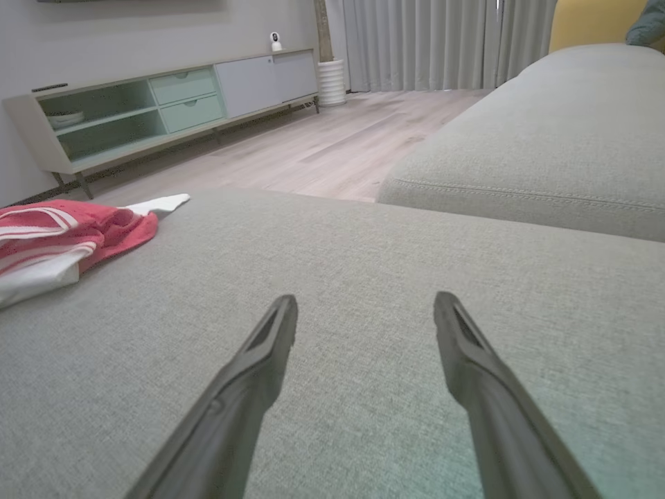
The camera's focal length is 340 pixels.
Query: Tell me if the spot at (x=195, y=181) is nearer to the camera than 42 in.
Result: No.
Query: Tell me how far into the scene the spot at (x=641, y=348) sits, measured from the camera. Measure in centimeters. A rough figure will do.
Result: 14 cm.
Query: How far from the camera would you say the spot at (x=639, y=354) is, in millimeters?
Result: 133 mm.
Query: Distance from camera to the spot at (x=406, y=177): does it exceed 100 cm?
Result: No.
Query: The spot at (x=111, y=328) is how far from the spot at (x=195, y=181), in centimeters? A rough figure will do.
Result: 175 cm.
